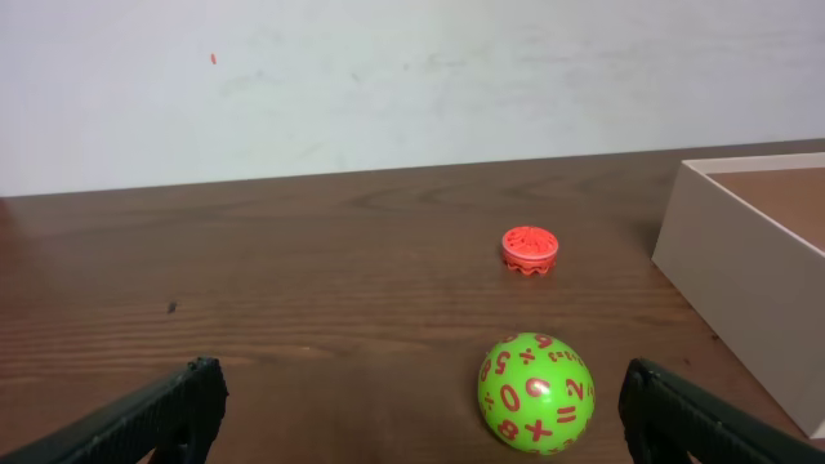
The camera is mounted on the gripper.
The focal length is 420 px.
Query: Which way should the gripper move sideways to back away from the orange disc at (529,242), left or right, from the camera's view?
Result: left
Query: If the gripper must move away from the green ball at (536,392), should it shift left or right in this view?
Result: left
